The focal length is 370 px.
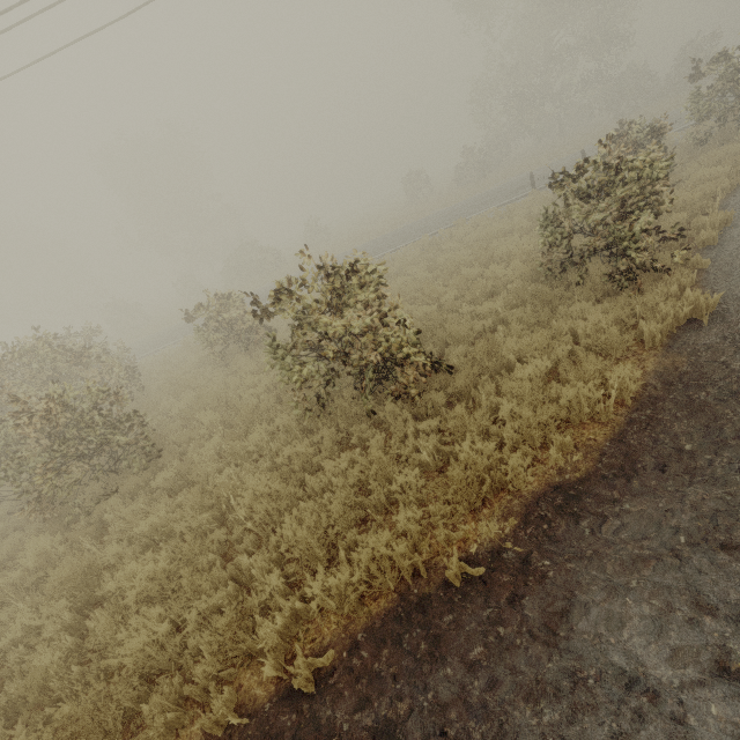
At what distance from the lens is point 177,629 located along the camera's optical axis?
176 inches

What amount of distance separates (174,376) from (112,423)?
19.3 feet

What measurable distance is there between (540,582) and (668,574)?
102 centimetres

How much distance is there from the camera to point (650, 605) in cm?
298

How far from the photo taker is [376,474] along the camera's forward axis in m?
5.08

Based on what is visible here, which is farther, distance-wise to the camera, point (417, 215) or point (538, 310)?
point (417, 215)

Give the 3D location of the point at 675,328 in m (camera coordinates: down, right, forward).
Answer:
(-0.63, 4.72, 5.71)

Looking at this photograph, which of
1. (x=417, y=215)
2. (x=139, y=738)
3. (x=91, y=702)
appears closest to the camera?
(x=139, y=738)

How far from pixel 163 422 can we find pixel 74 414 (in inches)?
105

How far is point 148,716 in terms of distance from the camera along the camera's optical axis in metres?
3.31

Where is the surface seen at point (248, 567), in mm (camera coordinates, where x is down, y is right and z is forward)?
(2450, -1516, 4598)

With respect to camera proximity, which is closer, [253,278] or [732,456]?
[732,456]

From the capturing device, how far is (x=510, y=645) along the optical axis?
3.10 metres

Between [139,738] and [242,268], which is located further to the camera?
[242,268]

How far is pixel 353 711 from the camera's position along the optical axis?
312cm

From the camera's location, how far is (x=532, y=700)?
2766 mm

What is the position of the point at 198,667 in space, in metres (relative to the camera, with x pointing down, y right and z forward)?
(2.87, -1.66, 3.57)

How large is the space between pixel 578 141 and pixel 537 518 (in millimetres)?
31323

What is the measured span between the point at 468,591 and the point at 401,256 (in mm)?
14414

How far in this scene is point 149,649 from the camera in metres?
3.72

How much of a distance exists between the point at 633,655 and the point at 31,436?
871 cm

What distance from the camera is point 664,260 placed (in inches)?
275

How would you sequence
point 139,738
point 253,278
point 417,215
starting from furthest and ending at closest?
1. point 253,278
2. point 417,215
3. point 139,738
